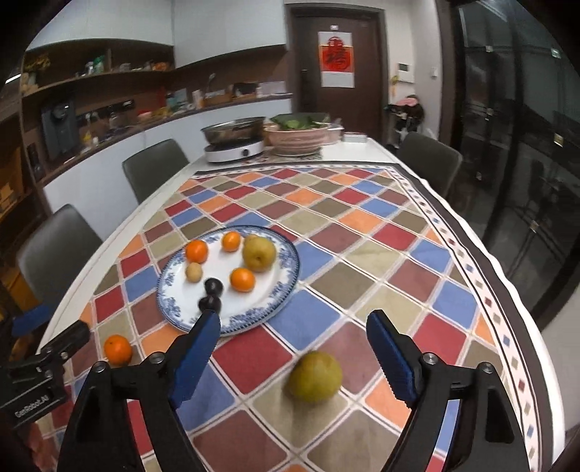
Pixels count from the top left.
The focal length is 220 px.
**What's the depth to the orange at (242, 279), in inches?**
The distance from the camera to the orange at (242, 279) is 10.9 inches.

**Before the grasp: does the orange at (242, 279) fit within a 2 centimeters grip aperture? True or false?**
false

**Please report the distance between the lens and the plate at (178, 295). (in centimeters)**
In this image, the depth of the plate at (178, 295) is roughly 28.1 centimeters.

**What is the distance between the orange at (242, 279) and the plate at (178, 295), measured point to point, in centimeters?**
The orange at (242, 279) and the plate at (178, 295) sit about 10.2 centimeters from each other.

